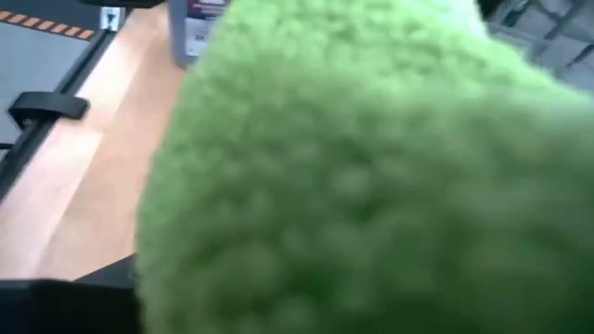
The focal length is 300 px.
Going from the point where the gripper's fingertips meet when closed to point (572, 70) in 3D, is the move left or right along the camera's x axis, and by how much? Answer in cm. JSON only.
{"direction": "right", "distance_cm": 275.8}

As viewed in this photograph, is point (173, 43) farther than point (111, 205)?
Yes

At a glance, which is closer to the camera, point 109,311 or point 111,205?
point 109,311

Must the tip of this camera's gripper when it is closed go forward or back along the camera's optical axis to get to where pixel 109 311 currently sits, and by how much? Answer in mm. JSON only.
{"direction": "back", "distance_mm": 62}

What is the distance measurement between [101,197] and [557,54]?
412.0 cm

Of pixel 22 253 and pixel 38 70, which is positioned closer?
pixel 22 253

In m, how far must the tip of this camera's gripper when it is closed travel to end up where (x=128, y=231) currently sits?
0.200

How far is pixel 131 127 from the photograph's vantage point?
304 mm

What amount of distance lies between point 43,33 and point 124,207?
189.9 centimetres

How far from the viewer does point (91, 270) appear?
21.7 centimetres

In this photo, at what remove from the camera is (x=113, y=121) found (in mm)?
303

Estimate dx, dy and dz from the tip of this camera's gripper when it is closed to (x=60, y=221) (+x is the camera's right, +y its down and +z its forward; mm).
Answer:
(-196, 23, 122)

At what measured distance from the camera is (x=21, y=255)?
0.693 feet

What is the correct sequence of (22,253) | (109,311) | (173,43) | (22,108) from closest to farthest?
(109,311), (22,253), (22,108), (173,43)

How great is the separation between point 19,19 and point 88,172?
1.988 meters

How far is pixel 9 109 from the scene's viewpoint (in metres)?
0.278

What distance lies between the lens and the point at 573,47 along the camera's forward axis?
297.3 cm

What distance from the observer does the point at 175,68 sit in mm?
376

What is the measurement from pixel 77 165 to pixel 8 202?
0.052 meters

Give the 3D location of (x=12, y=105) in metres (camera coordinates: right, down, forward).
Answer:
(-0.268, -0.059, 0.279)

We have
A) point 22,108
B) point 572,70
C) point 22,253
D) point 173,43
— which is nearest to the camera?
point 22,253

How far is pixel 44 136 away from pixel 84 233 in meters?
0.112

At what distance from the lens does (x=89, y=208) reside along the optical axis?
244mm

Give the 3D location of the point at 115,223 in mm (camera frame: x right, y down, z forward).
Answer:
(-149, 44, 242)

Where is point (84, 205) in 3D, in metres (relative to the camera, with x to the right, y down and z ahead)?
(-0.175, 0.030, 0.244)

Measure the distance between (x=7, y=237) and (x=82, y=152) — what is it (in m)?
0.087

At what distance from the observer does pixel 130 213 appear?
250 mm
